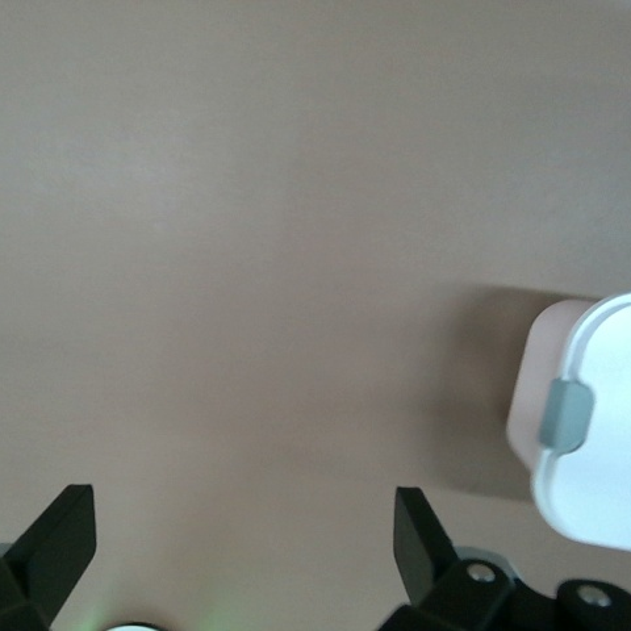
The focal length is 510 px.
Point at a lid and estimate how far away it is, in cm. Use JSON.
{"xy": [611, 480], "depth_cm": 46.1}
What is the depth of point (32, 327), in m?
0.618
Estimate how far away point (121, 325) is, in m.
0.613
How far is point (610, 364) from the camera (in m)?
0.442
